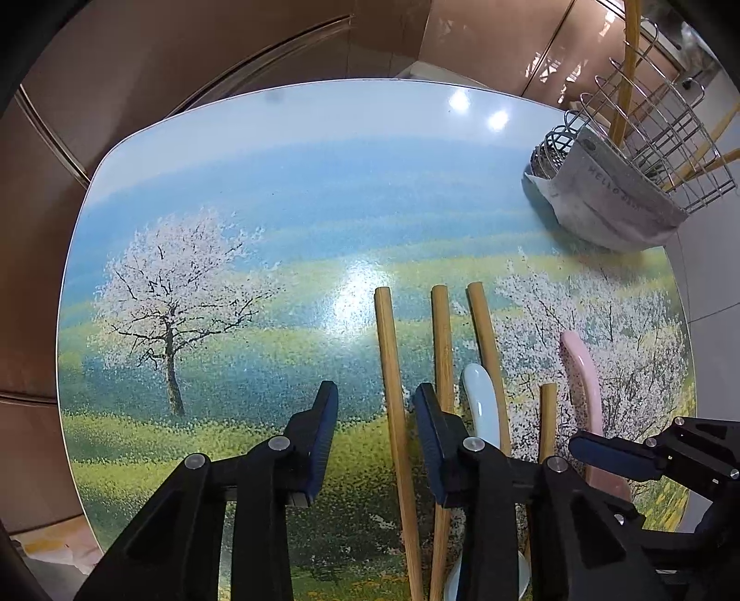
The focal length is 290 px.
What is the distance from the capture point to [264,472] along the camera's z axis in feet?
0.199

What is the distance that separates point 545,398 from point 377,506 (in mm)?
106

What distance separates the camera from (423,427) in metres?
0.094

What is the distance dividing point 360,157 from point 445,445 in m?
0.168

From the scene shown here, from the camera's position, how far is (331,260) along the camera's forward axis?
14.3cm

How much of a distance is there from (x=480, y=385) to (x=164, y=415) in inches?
6.35

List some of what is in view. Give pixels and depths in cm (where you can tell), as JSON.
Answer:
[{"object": "pink spoon", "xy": [583, 370], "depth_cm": 13.5}, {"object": "wire basket", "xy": [648, 139]}, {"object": "painted table", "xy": [278, 185], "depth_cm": 15.2}, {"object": "pale blue spoon", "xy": [481, 398], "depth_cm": 12.3}, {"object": "grey cloth", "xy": [611, 204]}]

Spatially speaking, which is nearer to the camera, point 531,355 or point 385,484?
point 385,484

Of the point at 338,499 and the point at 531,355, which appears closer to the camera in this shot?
the point at 338,499

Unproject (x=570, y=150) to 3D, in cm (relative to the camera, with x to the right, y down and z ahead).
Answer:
(11.7, -9.8, 11.9)

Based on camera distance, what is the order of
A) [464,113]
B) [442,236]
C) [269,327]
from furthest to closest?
[464,113]
[442,236]
[269,327]

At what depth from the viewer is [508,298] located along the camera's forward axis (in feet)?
0.489

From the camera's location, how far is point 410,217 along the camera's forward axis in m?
0.155

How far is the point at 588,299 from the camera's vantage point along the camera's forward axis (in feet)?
0.515

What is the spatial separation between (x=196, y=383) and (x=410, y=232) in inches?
5.46

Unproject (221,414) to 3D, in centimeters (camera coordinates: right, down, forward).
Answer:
(-7.4, 4.8, 11.7)

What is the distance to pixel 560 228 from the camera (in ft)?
0.556

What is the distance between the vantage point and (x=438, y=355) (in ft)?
0.436
